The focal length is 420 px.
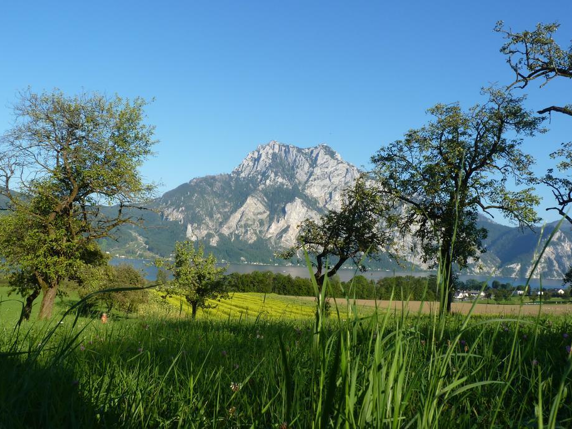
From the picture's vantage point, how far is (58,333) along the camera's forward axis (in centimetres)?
456

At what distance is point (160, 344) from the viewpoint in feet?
14.6

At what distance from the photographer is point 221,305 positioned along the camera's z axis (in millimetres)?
51499

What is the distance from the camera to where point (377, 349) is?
1.28m

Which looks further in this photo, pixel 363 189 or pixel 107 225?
pixel 363 189

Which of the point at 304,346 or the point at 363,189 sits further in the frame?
the point at 363,189

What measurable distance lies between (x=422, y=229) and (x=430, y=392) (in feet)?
63.2

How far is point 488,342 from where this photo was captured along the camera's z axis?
335cm

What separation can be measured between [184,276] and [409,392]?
121ft

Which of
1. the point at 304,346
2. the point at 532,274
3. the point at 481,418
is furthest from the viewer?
the point at 304,346

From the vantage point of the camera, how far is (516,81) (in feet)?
63.1

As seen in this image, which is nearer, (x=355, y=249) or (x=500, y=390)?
(x=500, y=390)

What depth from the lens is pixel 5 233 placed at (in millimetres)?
23087

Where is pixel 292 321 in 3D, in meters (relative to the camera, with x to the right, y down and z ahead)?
(0.10, 1.69, 6.58)

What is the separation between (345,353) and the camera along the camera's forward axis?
1.51 meters

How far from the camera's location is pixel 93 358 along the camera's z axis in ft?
11.0

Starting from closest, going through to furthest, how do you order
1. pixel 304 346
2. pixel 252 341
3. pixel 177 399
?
1. pixel 177 399
2. pixel 304 346
3. pixel 252 341

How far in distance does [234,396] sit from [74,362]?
120cm

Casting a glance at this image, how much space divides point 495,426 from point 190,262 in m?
38.7

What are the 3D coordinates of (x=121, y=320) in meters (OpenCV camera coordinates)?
(-2.19, 1.40, 5.51)

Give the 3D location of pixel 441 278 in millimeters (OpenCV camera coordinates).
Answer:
(522, 216, 1412)

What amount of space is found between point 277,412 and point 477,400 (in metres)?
1.09

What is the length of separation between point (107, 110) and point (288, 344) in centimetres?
2448
